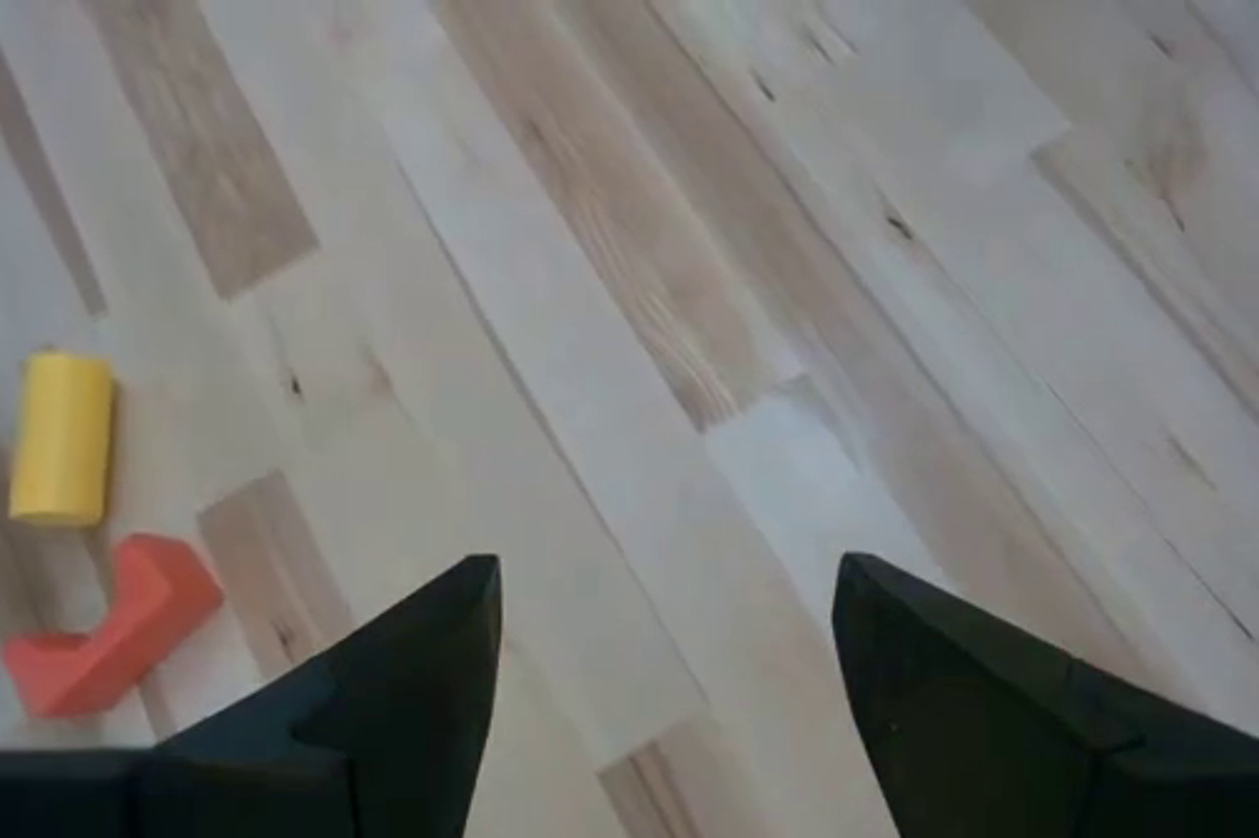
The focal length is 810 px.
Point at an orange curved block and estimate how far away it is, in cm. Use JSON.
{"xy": [73, 672], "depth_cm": 26.2}
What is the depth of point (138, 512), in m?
0.304
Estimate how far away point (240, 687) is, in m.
0.283
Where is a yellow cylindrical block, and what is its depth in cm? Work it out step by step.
Location: (68, 390)
Opposite edges: (54, 524), (73, 357)
Span in the image = √((73 - 54)² + (524 - 357)²) = 168 px
Physical span ≈ 6.1 cm
Depth = focal length · physical span / span in the image = 810 · 6.1 / 168 = 29.4 cm
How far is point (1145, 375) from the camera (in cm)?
26.5
